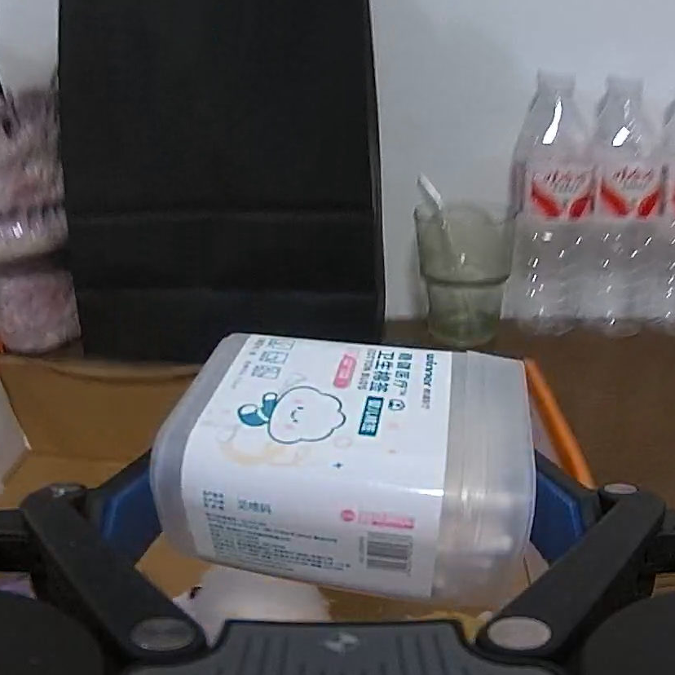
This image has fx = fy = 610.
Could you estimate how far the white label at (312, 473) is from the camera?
Looks like 0.11 m.

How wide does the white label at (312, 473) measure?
Something like 0.05 m.

